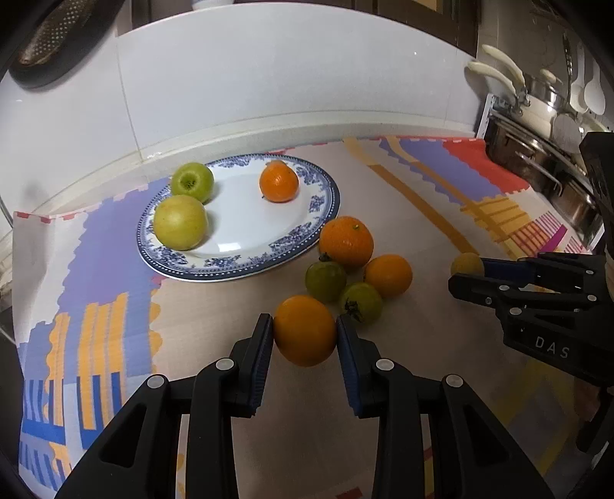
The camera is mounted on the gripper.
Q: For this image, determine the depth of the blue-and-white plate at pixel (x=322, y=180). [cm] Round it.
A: Approximately 25 centimetres.
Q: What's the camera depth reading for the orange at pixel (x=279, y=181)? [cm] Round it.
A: Approximately 22 centimetres.
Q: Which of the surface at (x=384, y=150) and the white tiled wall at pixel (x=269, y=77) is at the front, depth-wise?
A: The white tiled wall at pixel (x=269, y=77).
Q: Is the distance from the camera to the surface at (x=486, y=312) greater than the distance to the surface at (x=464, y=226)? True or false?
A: False.
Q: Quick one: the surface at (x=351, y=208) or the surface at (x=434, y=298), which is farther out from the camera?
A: The surface at (x=351, y=208).
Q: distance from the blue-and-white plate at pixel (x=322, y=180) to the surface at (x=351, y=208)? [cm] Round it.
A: Approximately 5 centimetres.
